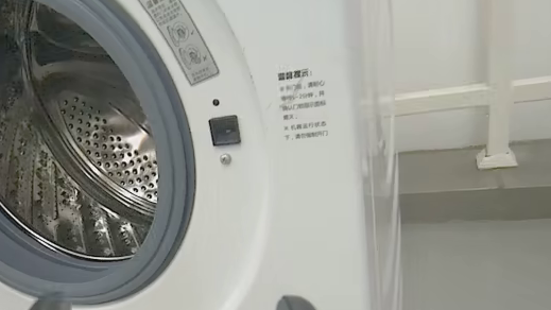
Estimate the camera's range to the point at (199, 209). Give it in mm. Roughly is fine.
423 millimetres.
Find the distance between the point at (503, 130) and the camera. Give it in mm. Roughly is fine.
1163 millimetres.
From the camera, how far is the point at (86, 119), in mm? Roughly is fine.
737 millimetres.
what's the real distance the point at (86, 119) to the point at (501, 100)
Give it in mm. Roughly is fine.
803 millimetres.
